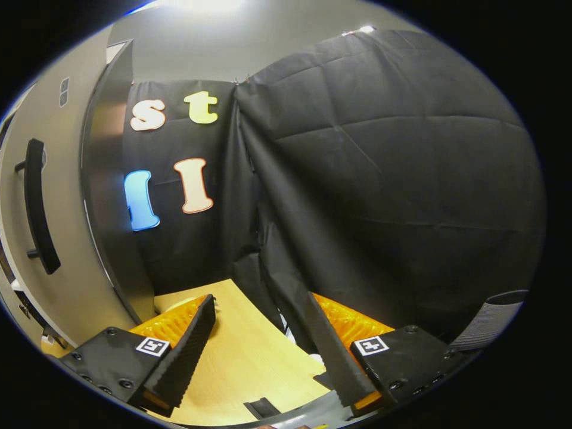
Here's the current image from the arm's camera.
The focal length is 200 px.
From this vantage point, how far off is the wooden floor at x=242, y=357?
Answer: 38.3 cm.
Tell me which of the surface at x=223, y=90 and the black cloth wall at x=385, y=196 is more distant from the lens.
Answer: The surface at x=223, y=90.
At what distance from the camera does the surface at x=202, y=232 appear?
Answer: 88.5 cm.
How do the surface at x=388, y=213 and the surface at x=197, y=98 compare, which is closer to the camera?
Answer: The surface at x=388, y=213.
